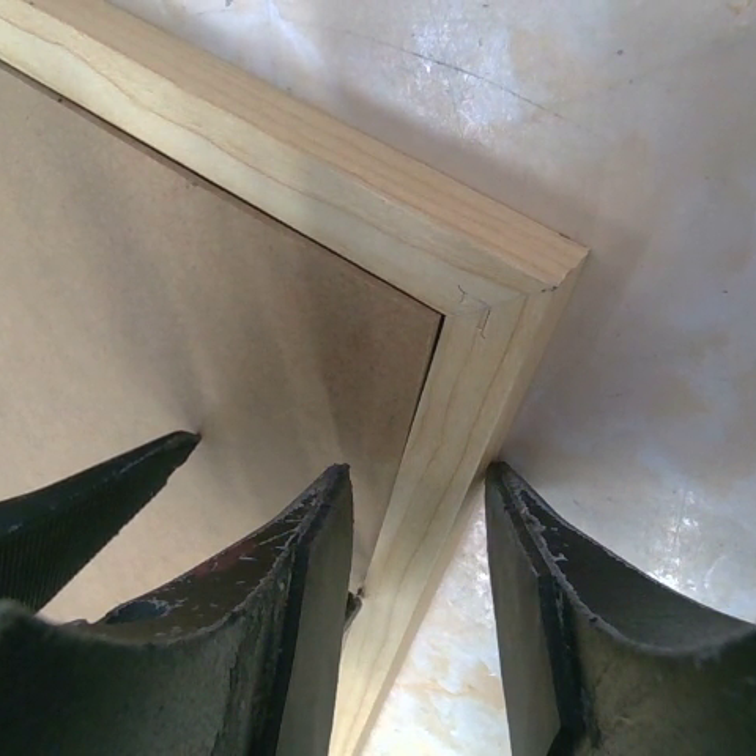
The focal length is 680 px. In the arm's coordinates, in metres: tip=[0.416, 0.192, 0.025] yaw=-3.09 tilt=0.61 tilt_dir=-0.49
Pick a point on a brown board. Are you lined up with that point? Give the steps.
Brown board: pixel (73, 306)
Going straight down, the gripper lands at: (420, 476)
Offset right in the image ≈ -0.118 m
Offset up in the image ≈ 0.010 m
Image right, in the arm's axes = (cos(yaw), sin(yaw)) = (cos(-3.09), sin(-3.09)) = (-0.999, -0.052)
Image up, in the arm's axes = (-sin(yaw), cos(yaw)) = (0.052, -0.999)
Move = offset right × image right + offset up × image up = -0.118 × (-0.999, -0.052) + 0.010 × (0.052, -0.999) = (0.118, -0.004) m
Target = tip + move = (0.416, 0.192) + (0.118, -0.004) = (0.534, 0.188) m
Distance to move = √(0.118² + (-0.004)²) = 0.118 m
Lined up (within 0.02 m)? 0.118 ≥ 0.02, so no
